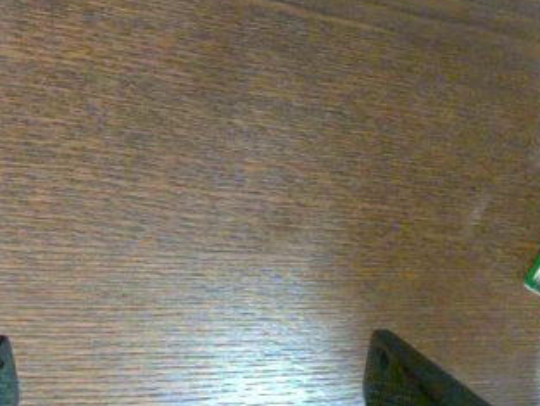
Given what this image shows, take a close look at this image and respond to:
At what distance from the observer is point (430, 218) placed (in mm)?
191

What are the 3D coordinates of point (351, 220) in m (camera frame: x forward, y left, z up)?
(0.181, -0.025, -0.005)

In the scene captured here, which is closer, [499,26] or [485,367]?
[499,26]

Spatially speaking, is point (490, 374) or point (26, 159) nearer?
point (26, 159)

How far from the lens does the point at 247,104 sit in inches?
6.20

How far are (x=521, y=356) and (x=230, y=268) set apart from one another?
4.86 inches

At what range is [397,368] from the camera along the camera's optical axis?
0.085m

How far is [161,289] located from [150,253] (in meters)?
0.012

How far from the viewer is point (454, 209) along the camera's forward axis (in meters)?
0.194

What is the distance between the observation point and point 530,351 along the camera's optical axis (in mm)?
226

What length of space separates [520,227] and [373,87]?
3.07 inches

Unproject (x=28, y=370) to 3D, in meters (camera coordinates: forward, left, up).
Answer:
(0.158, 0.070, -0.049)

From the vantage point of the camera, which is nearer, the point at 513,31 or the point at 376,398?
the point at 376,398

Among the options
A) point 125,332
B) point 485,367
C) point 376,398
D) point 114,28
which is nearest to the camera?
point 376,398

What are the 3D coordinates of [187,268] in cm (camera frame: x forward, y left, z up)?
(16.6, 2.5, -1.9)

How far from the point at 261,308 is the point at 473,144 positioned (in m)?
0.086

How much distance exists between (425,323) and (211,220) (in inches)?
3.48

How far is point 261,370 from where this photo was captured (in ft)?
0.609

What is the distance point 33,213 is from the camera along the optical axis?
0.145 m

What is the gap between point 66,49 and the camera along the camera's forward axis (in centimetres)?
13.6

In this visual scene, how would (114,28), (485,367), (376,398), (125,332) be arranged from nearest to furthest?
1. (376,398)
2. (114,28)
3. (125,332)
4. (485,367)

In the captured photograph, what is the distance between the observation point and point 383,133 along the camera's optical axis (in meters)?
0.176

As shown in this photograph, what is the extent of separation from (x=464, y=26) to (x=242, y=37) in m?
0.071
